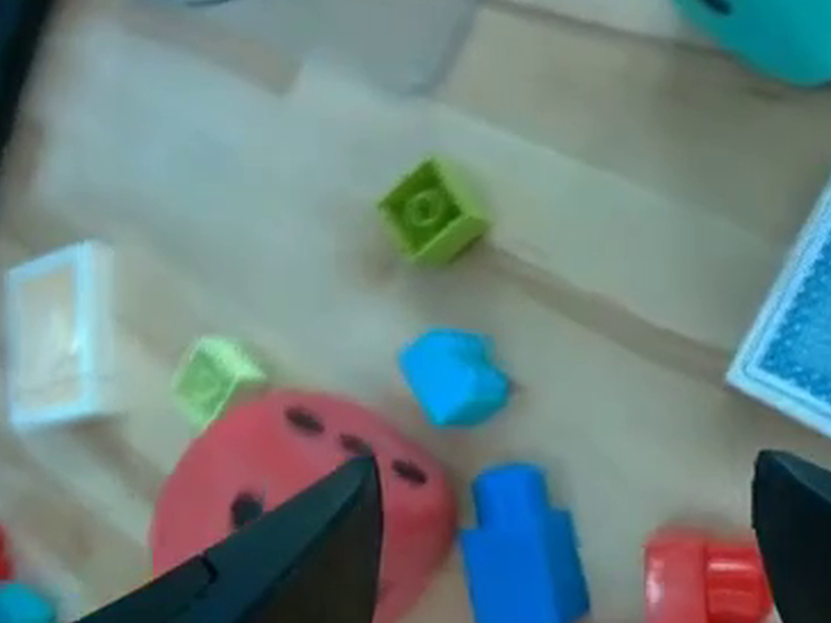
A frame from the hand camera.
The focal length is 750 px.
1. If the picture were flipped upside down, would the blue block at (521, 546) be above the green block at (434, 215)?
Yes
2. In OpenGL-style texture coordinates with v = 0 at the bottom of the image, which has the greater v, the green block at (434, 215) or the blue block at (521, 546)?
The green block
